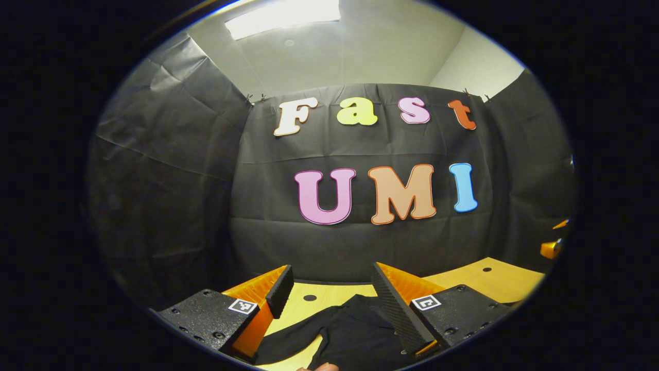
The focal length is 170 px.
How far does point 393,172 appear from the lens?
0.71 metres

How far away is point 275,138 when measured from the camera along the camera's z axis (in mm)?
904

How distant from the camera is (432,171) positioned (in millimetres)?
674

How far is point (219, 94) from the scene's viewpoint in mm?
627

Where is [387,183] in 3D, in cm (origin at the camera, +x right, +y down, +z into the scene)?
(26.8, -1.8, 70.8)

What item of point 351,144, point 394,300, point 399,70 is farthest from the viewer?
point 399,70

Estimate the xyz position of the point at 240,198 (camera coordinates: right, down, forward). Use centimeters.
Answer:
(-51.3, 7.1, 84.3)

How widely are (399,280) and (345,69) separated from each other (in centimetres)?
199.5

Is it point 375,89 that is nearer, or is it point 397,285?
point 397,285

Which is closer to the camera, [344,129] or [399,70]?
[344,129]

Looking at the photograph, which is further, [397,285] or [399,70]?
[399,70]

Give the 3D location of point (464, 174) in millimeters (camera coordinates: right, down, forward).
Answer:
(702, -73, 632)

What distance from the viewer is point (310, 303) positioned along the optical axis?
44.5 centimetres

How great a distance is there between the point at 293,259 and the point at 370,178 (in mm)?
571

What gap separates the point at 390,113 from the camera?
78.5 centimetres

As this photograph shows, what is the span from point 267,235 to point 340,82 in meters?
1.90

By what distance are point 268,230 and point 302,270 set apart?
0.28 meters

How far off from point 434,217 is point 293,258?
2.310ft

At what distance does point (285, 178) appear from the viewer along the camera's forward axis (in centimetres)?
81.8

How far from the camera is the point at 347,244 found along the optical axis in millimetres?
684

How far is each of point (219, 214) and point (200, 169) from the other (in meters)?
0.29

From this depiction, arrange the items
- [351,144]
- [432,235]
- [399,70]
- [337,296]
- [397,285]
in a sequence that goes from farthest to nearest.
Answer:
[399,70] → [351,144] → [432,235] → [337,296] → [397,285]

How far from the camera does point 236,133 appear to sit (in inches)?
35.00
